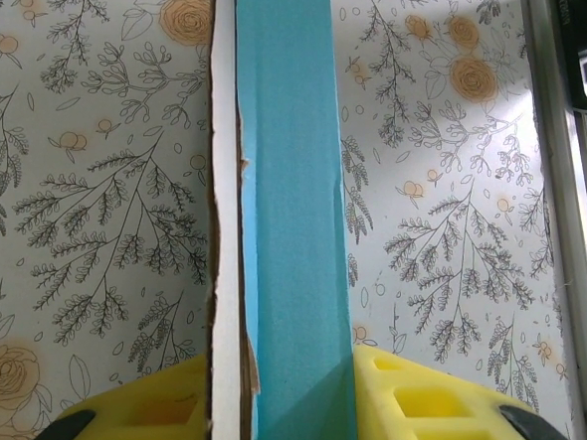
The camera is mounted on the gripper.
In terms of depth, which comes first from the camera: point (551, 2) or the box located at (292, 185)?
The box located at (292, 185)
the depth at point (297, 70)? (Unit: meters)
0.093m
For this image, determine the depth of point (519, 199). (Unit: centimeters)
26.9cm
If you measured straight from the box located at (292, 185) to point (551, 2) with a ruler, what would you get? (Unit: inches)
14.4in
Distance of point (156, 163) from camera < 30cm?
Yes
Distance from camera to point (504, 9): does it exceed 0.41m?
No
